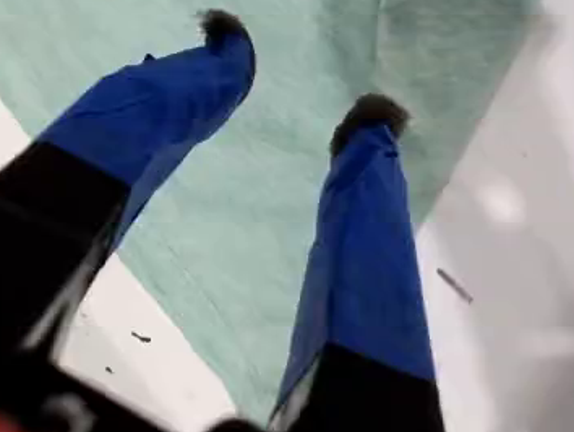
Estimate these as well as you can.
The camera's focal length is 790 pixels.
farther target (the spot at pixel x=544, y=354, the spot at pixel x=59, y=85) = the spot at pixel x=59, y=85
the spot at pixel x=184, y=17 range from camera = 291 mm
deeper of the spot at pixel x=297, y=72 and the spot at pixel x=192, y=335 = the spot at pixel x=192, y=335
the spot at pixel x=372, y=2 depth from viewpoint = 246 mm
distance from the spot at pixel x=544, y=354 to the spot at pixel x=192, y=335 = 158 mm
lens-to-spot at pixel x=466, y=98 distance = 246 mm
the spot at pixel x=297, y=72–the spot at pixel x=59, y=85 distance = 117 mm
